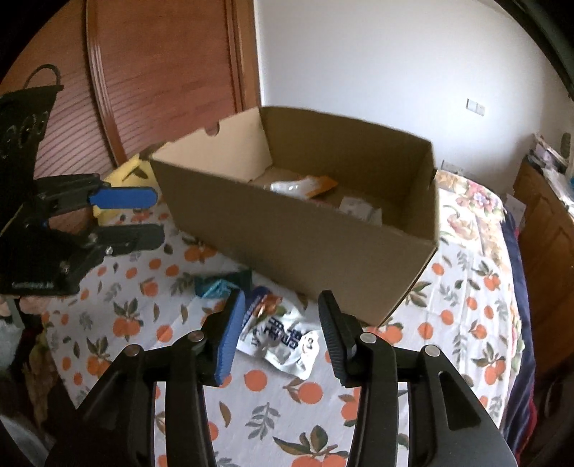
Checking: how far is the spot at (303, 258) from my camera right now, in inches?
Answer:
Its depth is about 7.1 in.
Could you estimate how far the spot at (396, 358) is from the camera, in inches?
Answer:
Maybe 2.6 in.
How far back from the lens is the spot at (464, 276), in inches?
Answer:
I'd say 8.7 in.
Find the depth of the spot at (342, 367). Report lengths in inches.
Answer:
It's roughly 2.7 in from the lens.
Compare the spot at (168, 113) with the spot at (286, 59): which one is closer to the camera?
Answer:
The spot at (168, 113) is nearer the lens.
i need the depth for the spot at (420, 154)
Report lengths in inches.
Answer:
Looks like 10.0 in.
Tell me how far it is between the spot at (303, 258) and the spot at (420, 154). Report lengths in inches.
Answer:
I get 9.5 in.
